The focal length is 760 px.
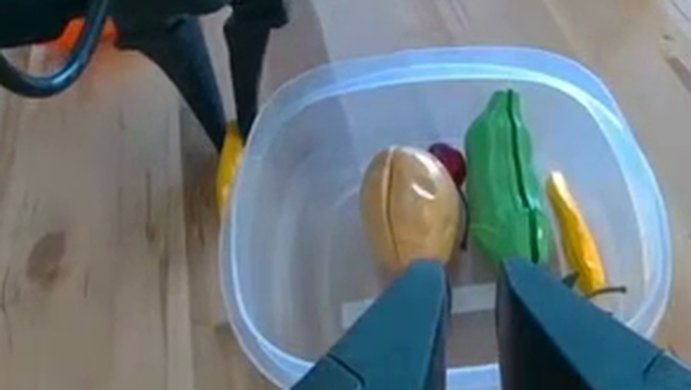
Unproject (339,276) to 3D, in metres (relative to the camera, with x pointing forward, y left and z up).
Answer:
(0.349, 0.002, -0.036)

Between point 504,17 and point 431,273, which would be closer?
point 431,273

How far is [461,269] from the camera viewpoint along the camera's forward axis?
336mm

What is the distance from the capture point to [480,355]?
0.31m

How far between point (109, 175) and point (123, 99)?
0.06 meters

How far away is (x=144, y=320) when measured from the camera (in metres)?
0.35

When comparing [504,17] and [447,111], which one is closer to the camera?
[447,111]

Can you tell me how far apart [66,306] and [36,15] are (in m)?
0.13

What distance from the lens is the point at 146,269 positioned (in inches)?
14.66

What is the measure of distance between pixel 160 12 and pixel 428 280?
264 mm

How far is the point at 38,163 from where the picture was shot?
1.407 feet

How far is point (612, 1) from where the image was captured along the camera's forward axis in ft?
1.54

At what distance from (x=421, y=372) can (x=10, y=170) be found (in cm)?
40.5

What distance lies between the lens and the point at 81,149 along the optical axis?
0.43 meters

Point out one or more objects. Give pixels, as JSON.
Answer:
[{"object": "green pod", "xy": [504, 182]}]

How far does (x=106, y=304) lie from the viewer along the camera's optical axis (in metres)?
0.36

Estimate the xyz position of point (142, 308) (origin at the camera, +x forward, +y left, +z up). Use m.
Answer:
(0.357, 0.092, -0.052)

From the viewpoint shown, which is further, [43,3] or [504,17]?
[504,17]
